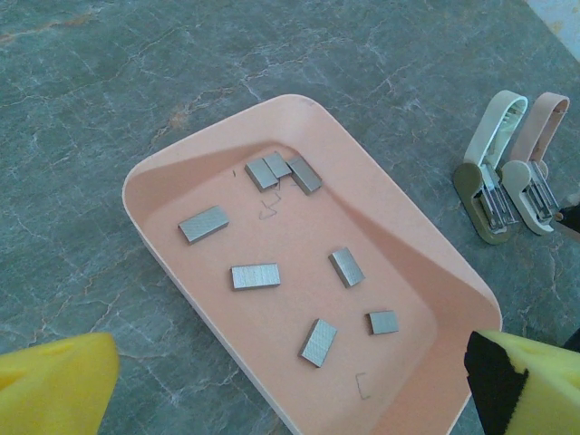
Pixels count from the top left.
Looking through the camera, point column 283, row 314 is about 7.8 inches away.
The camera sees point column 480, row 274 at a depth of 10.3 inches.
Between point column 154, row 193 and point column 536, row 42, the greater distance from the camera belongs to point column 536, row 42.
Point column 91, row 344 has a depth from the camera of 3.3 inches.
